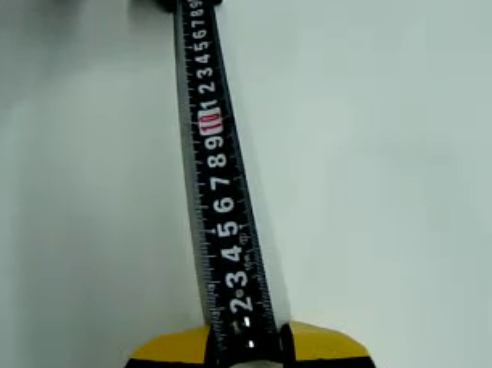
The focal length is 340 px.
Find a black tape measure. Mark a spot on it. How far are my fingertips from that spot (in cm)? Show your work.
Where the fingertips would meet: pixel (261, 321), depth: about 12.5 cm
Black tape measure: pixel (230, 259), depth: about 12.5 cm
Ahead = object depth - fingertip depth = 12.5 - 12.5 = 0.0 cm
Right of the fingertips: about -1.2 cm
Down from the fingertips: about -2.6 cm
Total distance = sqrt(ahead^2 + right^2 + down^2) = sqrt(0.0^2 + (-1.2)^2 + (-2.6)^2) = 2.9 cm
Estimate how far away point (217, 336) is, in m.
0.110
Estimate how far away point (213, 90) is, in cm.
16.3
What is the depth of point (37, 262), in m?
0.138
